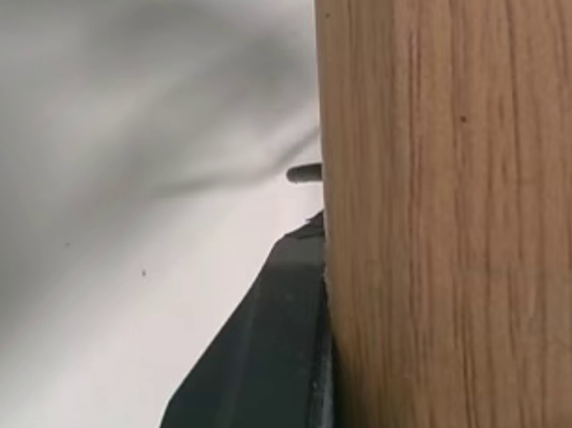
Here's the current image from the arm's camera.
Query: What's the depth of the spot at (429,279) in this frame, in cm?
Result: Roughly 6.6 centimeters from the viewpoint.
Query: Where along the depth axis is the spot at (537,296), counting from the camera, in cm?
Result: Roughly 6.4 centimeters from the viewpoint.
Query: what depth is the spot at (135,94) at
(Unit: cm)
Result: Estimated at 30.2 centimeters.
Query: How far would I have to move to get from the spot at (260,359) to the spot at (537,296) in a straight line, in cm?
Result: Straight line: 2.6 centimeters.
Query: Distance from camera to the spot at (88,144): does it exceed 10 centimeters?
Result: yes
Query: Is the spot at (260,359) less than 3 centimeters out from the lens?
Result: no
